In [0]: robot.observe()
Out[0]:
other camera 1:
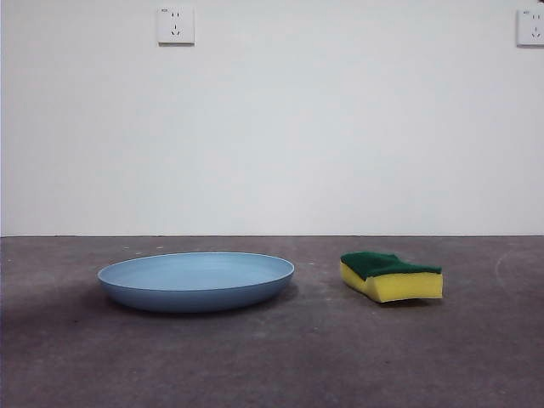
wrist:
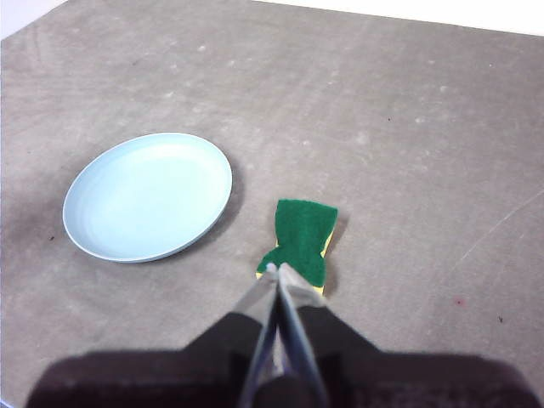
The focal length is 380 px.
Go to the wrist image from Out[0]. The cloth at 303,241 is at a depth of 0.389m.
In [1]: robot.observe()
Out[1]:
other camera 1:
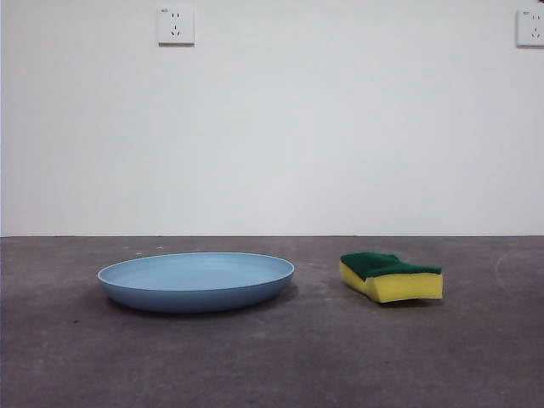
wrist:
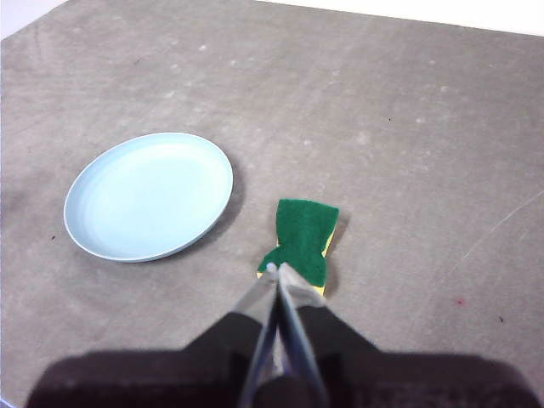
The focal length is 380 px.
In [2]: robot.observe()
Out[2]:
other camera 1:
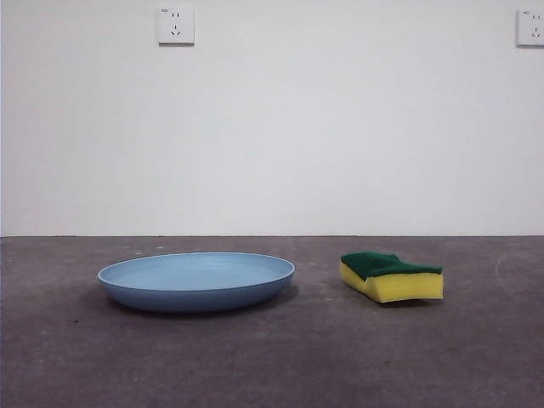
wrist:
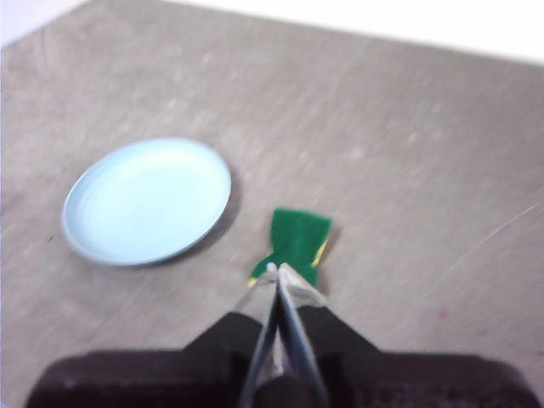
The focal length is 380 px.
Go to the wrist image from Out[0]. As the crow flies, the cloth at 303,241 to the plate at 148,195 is 0.217m.
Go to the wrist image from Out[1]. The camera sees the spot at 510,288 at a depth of 0.375m.
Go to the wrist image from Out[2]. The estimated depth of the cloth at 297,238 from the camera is 0.410m.
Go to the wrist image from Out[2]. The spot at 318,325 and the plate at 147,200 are 0.445m apart.
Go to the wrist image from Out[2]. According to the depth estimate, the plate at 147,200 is 0.495m from the camera.
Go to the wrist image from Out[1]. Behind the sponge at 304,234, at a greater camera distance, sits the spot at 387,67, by 0.231m.
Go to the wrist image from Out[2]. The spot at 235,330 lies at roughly 0.087m from the camera.
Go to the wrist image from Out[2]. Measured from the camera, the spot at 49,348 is 0.380m away.
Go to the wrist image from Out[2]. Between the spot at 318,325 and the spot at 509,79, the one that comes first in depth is the spot at 318,325.
